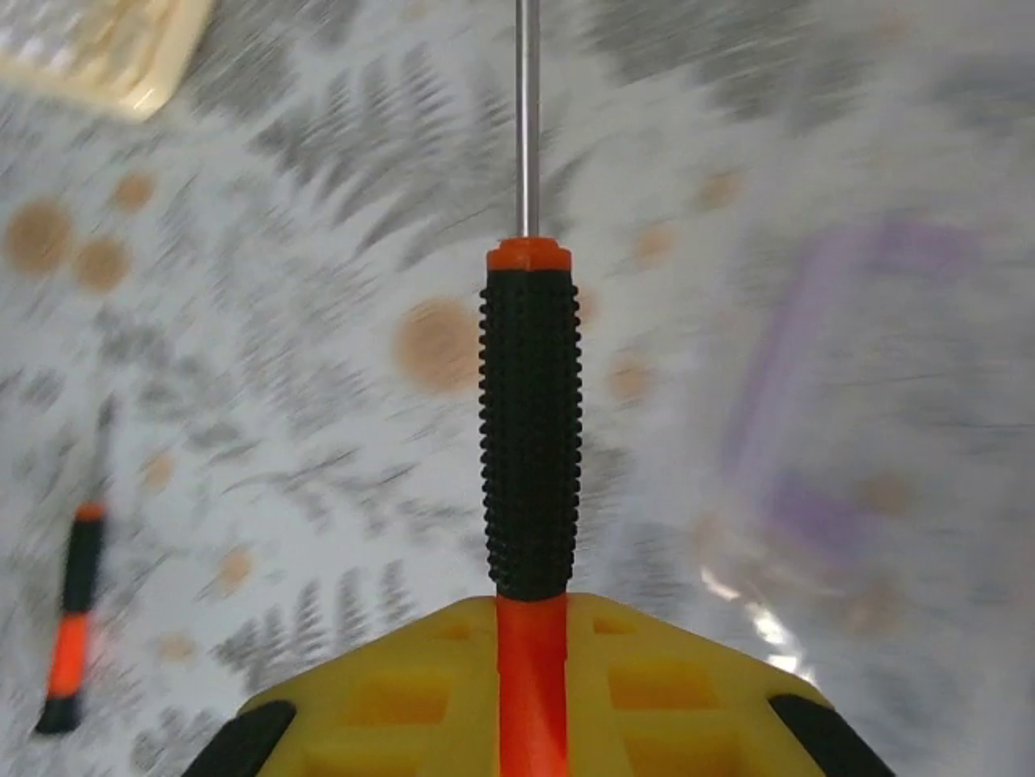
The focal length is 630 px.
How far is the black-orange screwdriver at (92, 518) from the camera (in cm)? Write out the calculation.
Actual size ~ 14.2 cm
Endpoints: (56, 733), (113, 401)
Apparent size = sqrt((113 - 56)**2 + (733 - 401)**2) = 337 px
Distance from the camera = focal length * actual size / apparent size = 630 * 14.2 / 337 = 26.5 cm
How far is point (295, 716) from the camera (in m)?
0.061
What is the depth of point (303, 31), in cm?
29.9
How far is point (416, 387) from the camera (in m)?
0.268
